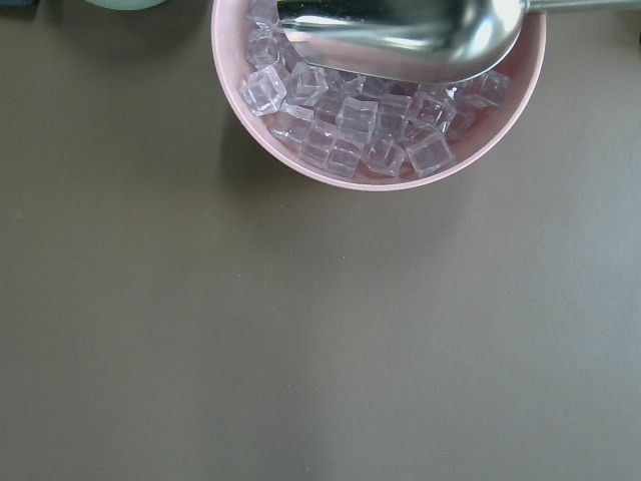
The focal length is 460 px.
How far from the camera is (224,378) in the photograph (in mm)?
359

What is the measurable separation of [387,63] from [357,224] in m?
0.127

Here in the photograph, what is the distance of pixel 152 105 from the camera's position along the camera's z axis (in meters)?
0.373

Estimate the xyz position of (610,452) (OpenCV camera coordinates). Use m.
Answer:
(0.219, 0.162, 0.349)

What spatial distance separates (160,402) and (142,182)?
173mm

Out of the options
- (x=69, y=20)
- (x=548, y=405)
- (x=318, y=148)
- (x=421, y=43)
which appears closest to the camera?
(x=421, y=43)

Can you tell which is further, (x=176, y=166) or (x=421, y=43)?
(x=176, y=166)

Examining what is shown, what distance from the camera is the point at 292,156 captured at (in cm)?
29.9

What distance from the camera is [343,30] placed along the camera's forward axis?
0.271 meters

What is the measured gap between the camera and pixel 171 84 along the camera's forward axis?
0.374m

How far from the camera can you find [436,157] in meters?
0.299

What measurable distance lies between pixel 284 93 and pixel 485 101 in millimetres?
132

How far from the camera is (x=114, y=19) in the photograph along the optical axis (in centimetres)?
37.8

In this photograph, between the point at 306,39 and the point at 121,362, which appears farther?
the point at 121,362

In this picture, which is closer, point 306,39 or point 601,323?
point 306,39

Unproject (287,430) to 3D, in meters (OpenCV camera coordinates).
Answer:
(-0.026, 0.147, 0.356)

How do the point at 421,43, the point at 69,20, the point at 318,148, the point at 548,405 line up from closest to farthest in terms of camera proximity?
1. the point at 421,43
2. the point at 318,148
3. the point at 548,405
4. the point at 69,20

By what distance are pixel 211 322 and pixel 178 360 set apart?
0.128ft

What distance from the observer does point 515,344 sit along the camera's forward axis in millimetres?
356

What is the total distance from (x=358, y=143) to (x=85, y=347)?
0.262 metres

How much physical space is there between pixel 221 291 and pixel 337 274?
0.091 metres

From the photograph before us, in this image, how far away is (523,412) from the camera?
0.353 metres

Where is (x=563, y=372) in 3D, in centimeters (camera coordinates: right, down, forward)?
(18.5, 10.2, 35.4)
